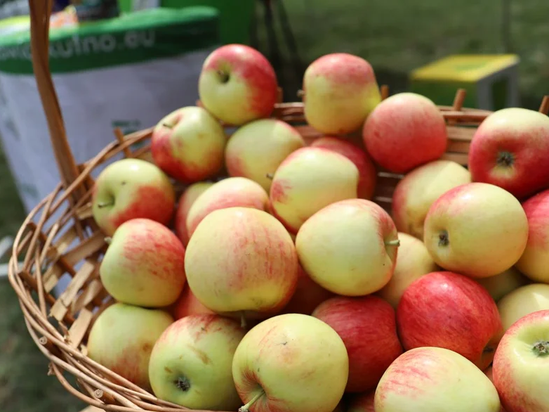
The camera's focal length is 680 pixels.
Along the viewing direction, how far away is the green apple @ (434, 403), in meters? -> 0.376 meters
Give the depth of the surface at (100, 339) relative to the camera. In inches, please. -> 19.8 inches
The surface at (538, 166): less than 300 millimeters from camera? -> Nope
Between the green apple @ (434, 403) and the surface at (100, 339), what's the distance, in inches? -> 10.0 inches
